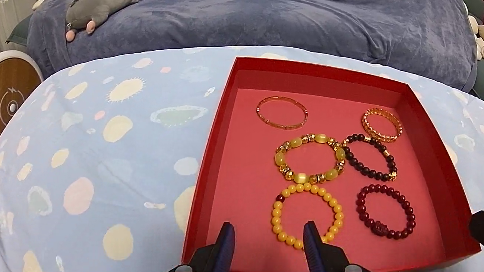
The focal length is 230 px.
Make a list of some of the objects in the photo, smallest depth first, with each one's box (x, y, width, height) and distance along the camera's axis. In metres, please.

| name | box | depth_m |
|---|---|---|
| yellow bead bracelet | [271, 182, 73, 68] | 0.177 |
| dark red bead bracelet | [356, 184, 60, 56] | 0.184 |
| gold bracelet | [274, 134, 72, 51] | 0.220 |
| black bead bracelet | [342, 134, 56, 48] | 0.229 |
| gold bracelet | [362, 108, 41, 35] | 0.259 |

